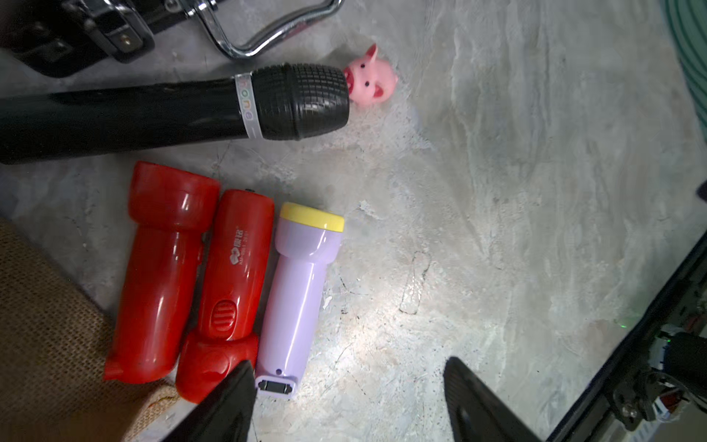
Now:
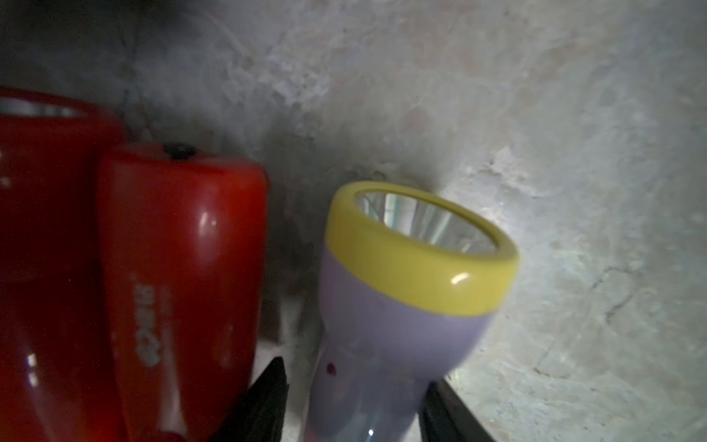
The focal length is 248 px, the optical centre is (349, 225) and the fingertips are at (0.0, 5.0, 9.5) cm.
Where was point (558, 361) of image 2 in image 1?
[409, 303]
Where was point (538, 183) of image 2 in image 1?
[379, 214]
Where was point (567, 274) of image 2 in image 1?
[400, 254]
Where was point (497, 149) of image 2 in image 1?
[361, 200]
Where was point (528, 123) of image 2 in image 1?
[370, 192]
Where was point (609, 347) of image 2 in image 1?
[429, 293]
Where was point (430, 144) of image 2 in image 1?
[336, 198]
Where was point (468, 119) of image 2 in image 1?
[349, 190]
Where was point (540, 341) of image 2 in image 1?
[398, 291]
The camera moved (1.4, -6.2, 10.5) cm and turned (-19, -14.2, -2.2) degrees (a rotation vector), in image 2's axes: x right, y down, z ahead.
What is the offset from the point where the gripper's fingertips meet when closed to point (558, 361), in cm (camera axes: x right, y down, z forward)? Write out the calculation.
In image 1: (409, 303)
Lens distortion: small
Corrected for the turn = (409, 303) rotated by (19, 14.2, 2.2) degrees = (473, 225)
Parallax in y = 225 - 361 = -136 px
Pixels from centre = 225 - 225 = 0 px
Depth = (focal length × move down - pixels from centre × move ahead) / parallax = (248 × (-6.2) - 0 × 10.5) / (-136) = (-1537.6 - 0) / (-136) = -1537.6 / (-136) = 11.3 cm
Right of the camera ≈ 9.6 cm
Down from the camera ≈ 5.8 cm
From the fingertips = (right, down, depth) - fingertips = (9.6, 5.8, 11.3) - (0.0, 5.0, 9.5) = (9.6, 0.8, 1.8) cm
Between the fingers? no
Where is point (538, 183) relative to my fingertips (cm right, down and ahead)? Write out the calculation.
In image 1: (379, 214)
Lens distortion: small
Corrected for the turn = (379, 214) rotated by (19, 14.2, 2.2) degrees = (452, 126)
Parallax in x = 452 - 538 = -86 px
Pixels from centre = 452 - 349 = 103 px
Depth = (focal length × move right - pixels from centre × move ahead) / parallax = (248 × 1.4 - 103 × 10.5) / (-86) = (347.2 - 1081.5) / (-86) = -734.3 / (-86) = 8.5 cm
Right of the camera = (x - centre x) × depth / focal length = (538 - 349) × 8.5 / 248 = 6.5 cm
Down from the camera = (y - centre y) × depth / focal length = (183 - 225) × 8.5 / 248 = -1.4 cm
From the fingertips = (right, down, depth) - fingertips = (6.5, -1.4, 8.5) - (0.0, 5.0, 9.5) = (6.5, -6.4, -1.0) cm
Between the fingers? no
